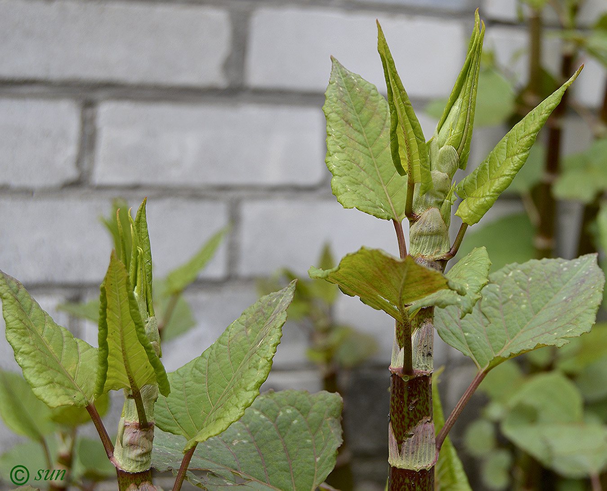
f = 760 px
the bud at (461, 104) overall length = 7 cm
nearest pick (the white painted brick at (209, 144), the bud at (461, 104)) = the bud
